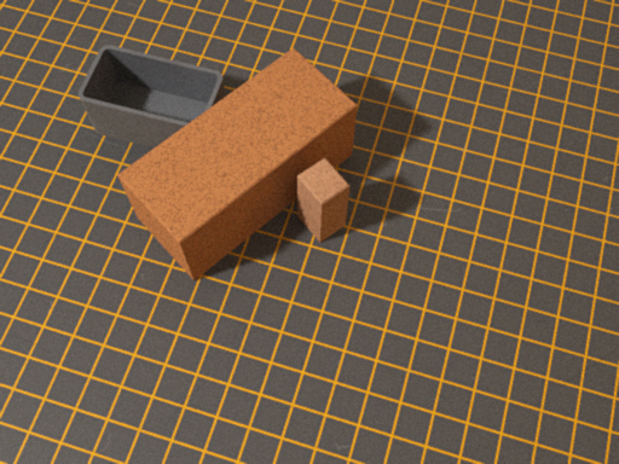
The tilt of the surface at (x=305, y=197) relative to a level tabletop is 90 deg.
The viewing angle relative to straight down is 25 deg.
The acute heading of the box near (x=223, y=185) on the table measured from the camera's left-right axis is 42 deg.
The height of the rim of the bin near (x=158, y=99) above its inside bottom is 3.4 centimeters.
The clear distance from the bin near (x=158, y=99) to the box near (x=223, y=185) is 0.4 centimeters.
